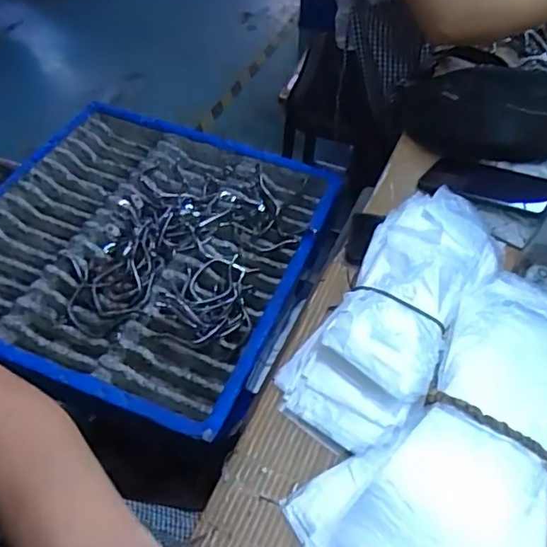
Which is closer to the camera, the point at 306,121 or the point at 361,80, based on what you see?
the point at 361,80

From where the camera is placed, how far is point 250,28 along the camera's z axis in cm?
247.8

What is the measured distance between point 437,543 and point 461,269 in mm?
268

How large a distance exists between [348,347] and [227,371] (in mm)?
329

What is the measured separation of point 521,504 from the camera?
16.77 inches

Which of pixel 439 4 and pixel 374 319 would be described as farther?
pixel 439 4

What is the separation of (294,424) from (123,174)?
0.703 m

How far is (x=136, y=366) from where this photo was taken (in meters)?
0.805

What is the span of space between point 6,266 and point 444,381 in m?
0.747

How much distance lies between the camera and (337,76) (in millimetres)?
1150

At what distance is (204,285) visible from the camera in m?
0.897

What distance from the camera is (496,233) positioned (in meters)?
0.667

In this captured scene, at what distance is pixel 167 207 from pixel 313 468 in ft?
1.970

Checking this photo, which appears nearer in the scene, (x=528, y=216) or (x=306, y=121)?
(x=528, y=216)

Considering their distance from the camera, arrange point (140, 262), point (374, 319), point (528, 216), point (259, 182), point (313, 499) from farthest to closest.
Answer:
point (259, 182) → point (140, 262) → point (528, 216) → point (374, 319) → point (313, 499)

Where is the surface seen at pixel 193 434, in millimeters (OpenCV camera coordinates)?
(-101, 202, 706)

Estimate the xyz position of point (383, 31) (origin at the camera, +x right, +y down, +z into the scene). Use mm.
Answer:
(189, -418, 936)

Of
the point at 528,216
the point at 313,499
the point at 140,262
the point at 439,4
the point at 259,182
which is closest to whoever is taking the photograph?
the point at 313,499

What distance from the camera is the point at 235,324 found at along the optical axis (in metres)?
0.834

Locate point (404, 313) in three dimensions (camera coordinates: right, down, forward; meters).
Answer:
(0.131, 0.039, 0.550)

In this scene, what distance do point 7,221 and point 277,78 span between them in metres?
1.436

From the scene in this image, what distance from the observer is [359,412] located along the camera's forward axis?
1.661 feet

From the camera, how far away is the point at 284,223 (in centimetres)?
96.1
